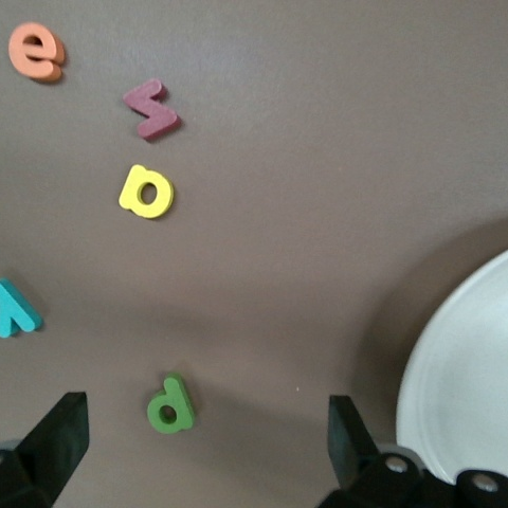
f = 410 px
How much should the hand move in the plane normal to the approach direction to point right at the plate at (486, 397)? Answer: 5.7 inches right / 0.9 inches down
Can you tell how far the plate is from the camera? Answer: approx. 8.6 inches
